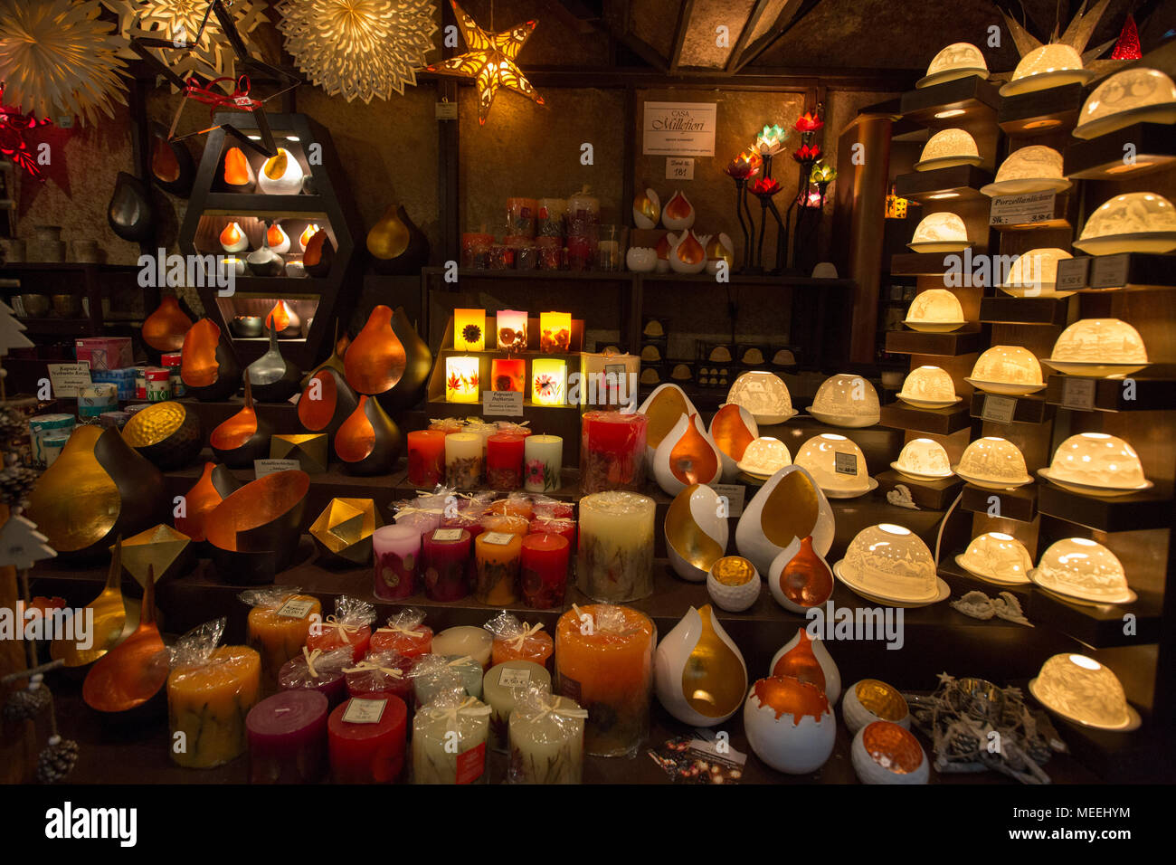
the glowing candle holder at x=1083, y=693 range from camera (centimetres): 79.3
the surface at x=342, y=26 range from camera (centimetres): 96.2
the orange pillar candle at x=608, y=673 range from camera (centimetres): 74.8
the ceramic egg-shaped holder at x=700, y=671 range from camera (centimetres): 79.6
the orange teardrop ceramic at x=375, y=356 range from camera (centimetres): 124.6
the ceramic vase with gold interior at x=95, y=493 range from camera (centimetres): 93.0
